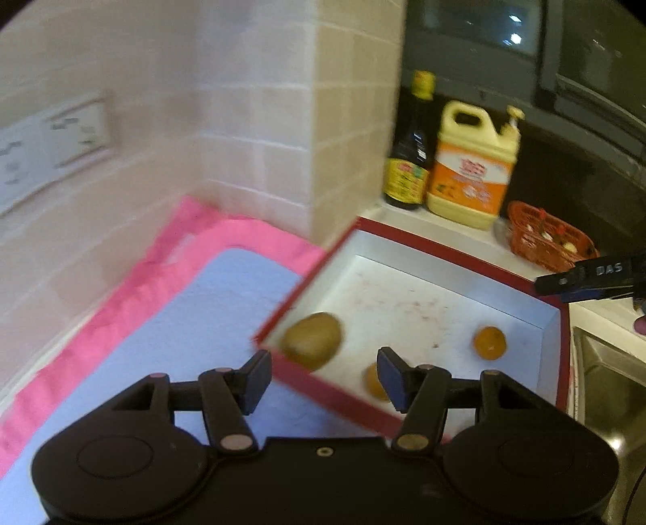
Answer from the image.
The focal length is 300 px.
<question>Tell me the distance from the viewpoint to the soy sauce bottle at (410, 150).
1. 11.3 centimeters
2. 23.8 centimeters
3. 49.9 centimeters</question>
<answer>3</answer>
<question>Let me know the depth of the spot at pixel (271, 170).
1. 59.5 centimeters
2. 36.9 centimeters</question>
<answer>2</answer>
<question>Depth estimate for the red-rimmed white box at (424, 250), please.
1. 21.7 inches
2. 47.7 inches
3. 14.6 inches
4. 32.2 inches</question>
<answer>3</answer>
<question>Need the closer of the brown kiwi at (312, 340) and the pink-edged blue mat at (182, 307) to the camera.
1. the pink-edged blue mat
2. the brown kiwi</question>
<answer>2</answer>
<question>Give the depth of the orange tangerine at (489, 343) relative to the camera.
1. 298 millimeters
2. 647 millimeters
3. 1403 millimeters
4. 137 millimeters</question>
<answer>1</answer>
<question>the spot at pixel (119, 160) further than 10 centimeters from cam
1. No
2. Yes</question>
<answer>2</answer>
